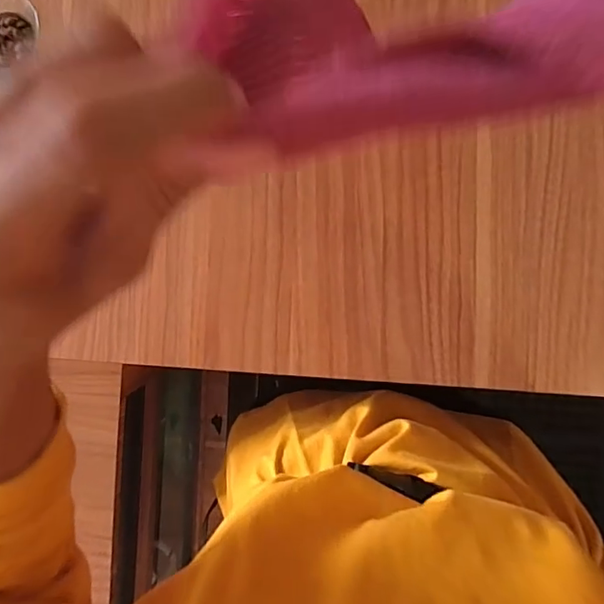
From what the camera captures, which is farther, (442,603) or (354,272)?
(354,272)

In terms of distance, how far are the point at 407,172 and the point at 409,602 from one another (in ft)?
1.076

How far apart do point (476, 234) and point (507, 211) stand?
34 millimetres

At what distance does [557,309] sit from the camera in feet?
1.484

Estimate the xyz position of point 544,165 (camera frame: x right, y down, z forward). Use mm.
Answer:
(212, -124, 450)

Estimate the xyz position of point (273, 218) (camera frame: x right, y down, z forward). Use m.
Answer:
(-0.029, -0.081, 0.454)

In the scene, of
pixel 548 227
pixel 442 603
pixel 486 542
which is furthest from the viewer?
pixel 548 227

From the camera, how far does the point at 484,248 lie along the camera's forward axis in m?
0.452

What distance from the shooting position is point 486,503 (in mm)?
346

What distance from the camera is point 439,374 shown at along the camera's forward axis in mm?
455

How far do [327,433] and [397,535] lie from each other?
13.3cm

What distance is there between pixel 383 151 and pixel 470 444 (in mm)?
279

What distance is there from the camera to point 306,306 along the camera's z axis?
45.7 cm

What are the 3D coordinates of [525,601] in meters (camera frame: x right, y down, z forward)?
(0.114, 0.154, 0.289)

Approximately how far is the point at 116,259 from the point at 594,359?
44.0cm

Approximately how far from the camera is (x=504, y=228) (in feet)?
1.479

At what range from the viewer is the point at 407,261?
1.487 ft

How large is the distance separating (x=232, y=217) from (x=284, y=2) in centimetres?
19.3

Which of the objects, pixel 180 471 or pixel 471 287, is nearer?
pixel 471 287

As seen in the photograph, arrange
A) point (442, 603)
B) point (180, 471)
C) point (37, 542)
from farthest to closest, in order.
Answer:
1. point (180, 471)
2. point (442, 603)
3. point (37, 542)

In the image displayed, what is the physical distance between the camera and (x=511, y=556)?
0.316 metres

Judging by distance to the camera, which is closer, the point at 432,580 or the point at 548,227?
the point at 432,580

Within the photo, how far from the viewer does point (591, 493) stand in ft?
4.895
